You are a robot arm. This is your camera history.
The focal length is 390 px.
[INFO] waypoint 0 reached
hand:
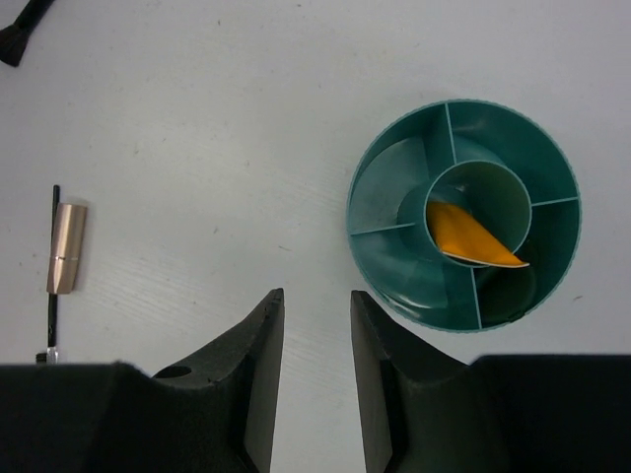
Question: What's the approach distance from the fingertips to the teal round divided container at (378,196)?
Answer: Measured along the approach axis, the fingertips are short of the teal round divided container at (378,196) by 157 millimetres.

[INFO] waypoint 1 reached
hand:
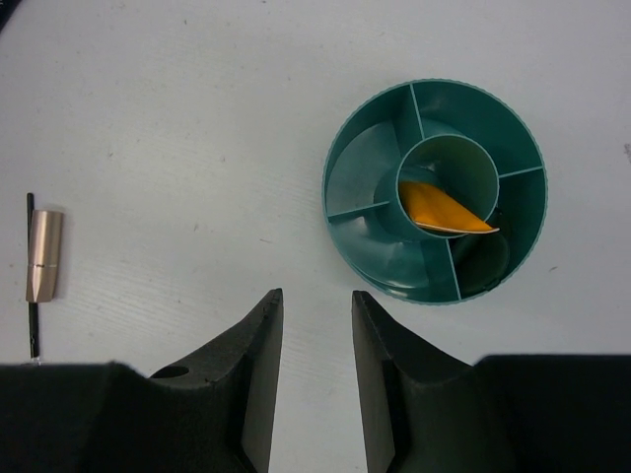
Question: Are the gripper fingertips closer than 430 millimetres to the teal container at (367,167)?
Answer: yep

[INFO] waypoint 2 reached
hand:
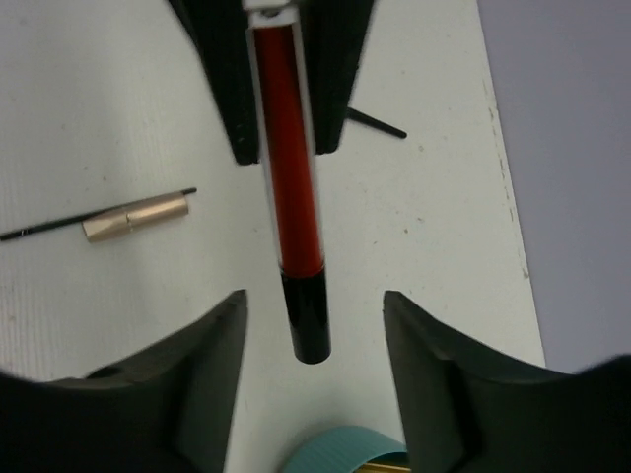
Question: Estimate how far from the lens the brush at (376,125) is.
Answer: As far as I can tell, the brush at (376,125) is 442 millimetres from the camera.

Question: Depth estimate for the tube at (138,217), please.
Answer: The camera is separated from the tube at (138,217) by 309 millimetres.

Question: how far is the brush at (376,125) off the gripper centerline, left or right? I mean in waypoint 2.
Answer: Seen from the wrist camera, the brush at (376,125) is offset from the fingertips by 68 millimetres to the right.

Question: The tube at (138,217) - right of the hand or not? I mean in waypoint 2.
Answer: nope

